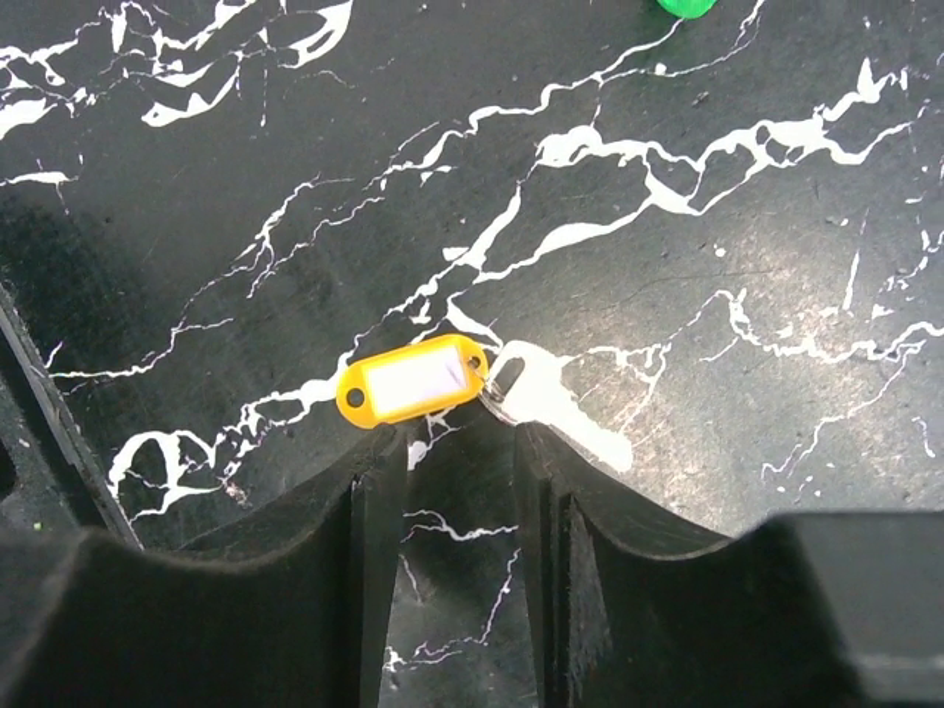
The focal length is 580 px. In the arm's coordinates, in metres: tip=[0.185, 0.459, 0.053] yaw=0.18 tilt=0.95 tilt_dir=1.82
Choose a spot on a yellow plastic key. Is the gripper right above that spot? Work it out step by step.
Yellow plastic key: at (434, 375)
Spot straight below the gripper: (453, 419)
Gap right in the image ≈ -0.006 m
Gap up in the image ≈ 0.014 m
Image right, in the arm's axes = (cos(yaw), sin(yaw)) = (cos(0.18), sin(0.18)) = (0.984, 0.179)
Image up, in the arm's axes = (-sin(yaw), cos(yaw)) = (-0.179, 0.984)
Move = gap right · image right + gap up · image up = -0.006 · (0.984, 0.179) + 0.014 · (-0.179, 0.984) = (-0.008, 0.013) m
New position = tip + move = (0.185, 0.459) + (-0.008, 0.013) = (0.177, 0.472) m
Length of the move = √((-0.008)² + 0.013²) = 0.015 m
Lined up (within 0.02 m)? 0.015 < 0.02, so yes
